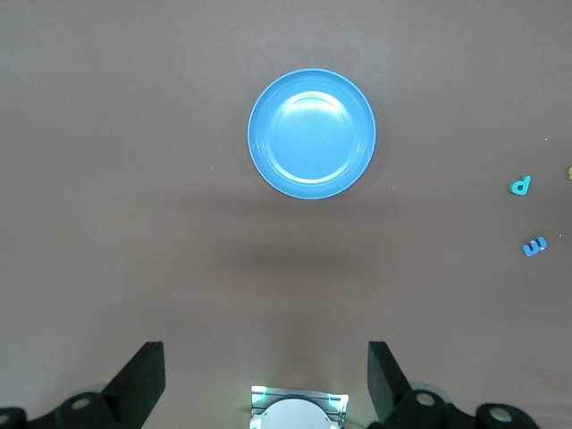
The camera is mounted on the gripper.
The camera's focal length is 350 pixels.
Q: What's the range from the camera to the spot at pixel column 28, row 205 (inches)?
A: 24.0 inches.
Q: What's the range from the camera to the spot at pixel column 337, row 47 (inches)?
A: 20.4 inches.
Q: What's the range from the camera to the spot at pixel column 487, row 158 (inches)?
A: 21.8 inches.
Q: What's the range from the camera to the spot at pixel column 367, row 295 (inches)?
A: 24.6 inches.
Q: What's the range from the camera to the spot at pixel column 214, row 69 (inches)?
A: 21.0 inches.
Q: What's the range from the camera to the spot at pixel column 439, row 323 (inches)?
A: 25.0 inches.
